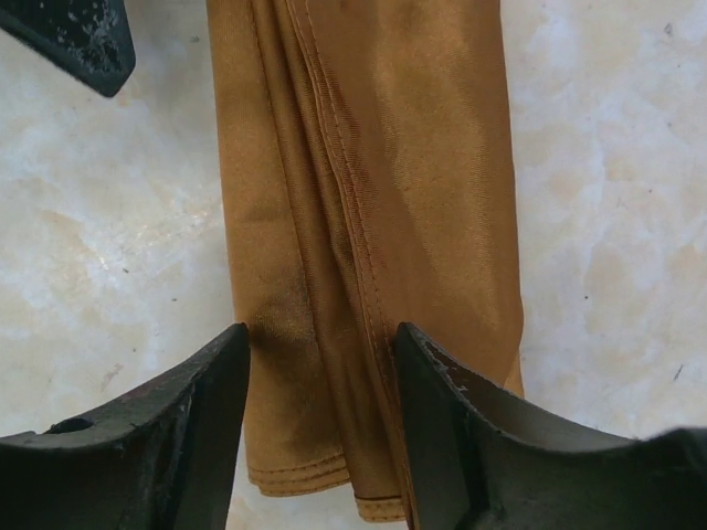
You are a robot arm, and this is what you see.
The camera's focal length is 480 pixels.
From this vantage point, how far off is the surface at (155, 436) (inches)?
2.7 inches, roughly.
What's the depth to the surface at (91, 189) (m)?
Roughly 0.151 metres.
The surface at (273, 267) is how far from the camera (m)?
It's about 0.153 metres away.
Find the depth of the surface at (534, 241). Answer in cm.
Maybe 17.6 centimetres.
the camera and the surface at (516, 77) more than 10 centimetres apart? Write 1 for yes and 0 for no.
1
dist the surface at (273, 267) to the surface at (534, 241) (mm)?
It comes to 95 millimetres.
